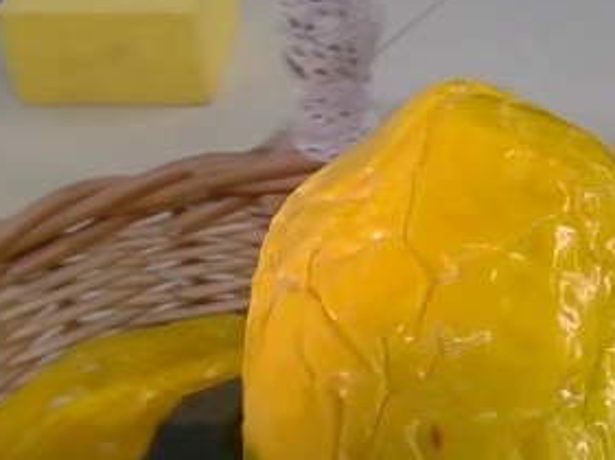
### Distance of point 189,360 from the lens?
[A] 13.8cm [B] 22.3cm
B

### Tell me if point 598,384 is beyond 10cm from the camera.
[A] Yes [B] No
B

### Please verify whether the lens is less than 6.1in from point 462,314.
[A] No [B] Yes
B

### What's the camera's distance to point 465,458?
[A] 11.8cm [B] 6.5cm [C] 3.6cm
B

